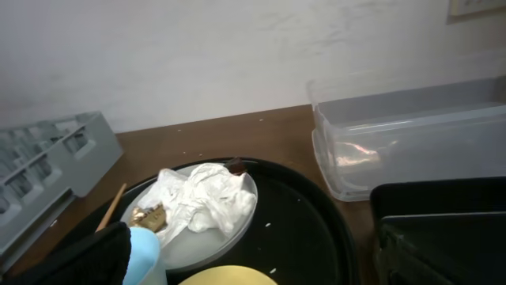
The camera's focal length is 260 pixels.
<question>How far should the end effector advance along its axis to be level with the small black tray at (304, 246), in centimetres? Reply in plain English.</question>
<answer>13.4 cm from the fingertips.</answer>
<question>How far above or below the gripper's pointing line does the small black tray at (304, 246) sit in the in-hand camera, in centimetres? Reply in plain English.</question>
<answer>Offset is 14.7 cm down.</answer>
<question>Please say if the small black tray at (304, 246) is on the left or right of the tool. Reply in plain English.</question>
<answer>It's right for the small black tray at (304, 246).</answer>
